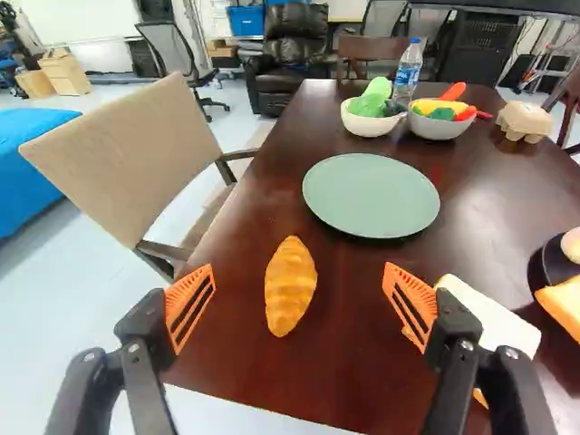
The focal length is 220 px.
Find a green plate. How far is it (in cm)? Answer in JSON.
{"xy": [371, 196], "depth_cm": 41.7}
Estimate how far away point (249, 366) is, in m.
0.233
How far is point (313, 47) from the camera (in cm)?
235.7
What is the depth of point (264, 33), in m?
2.418
